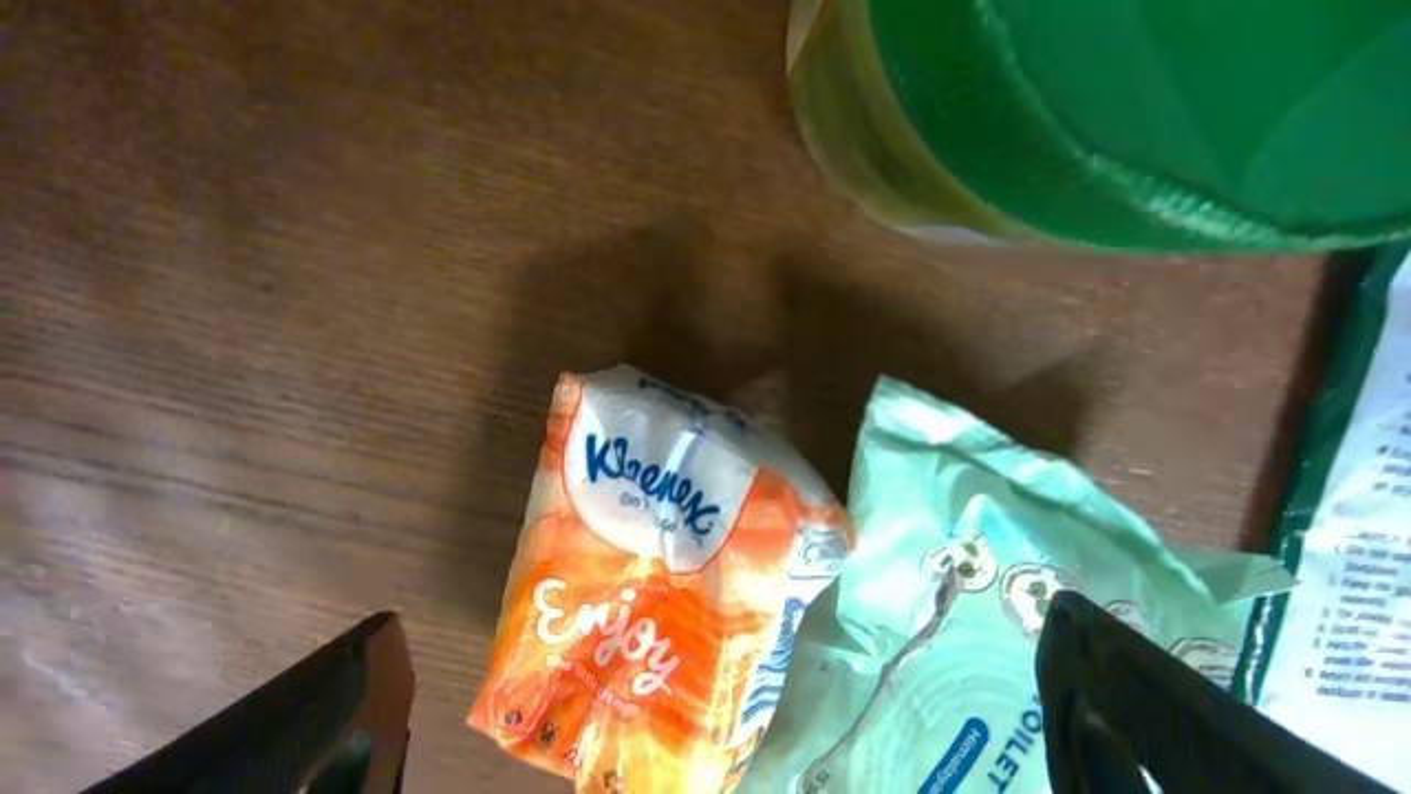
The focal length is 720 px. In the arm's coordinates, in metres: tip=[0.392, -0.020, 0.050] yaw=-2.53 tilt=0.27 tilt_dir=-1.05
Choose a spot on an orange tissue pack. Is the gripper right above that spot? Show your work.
Orange tissue pack: pixel (651, 585)
Where the gripper would land: (697, 563)
Error right in the image ~ -0.008 m
Error up in the image ~ -0.006 m
Image right, in the arm's axes = (cos(yaw), sin(yaw)) = (cos(-2.53), sin(-2.53)) = (-0.819, -0.574)
Image up, in the arm's axes = (-sin(yaw), cos(yaw)) = (0.574, -0.819)
Move = error right * image right + error up * image up = -0.008 * (-0.819, -0.574) + (-0.006) * (0.574, -0.819) = (0.003, 0.010) m
New position = tip + move = (0.392, -0.020) + (0.003, 0.010) = (0.395, -0.010) m
Length of the move = sqrt(0.003**2 + 0.010**2) = 0.010 m
Lined up (within 0.02 m)? 0.010 < 0.02, so yes
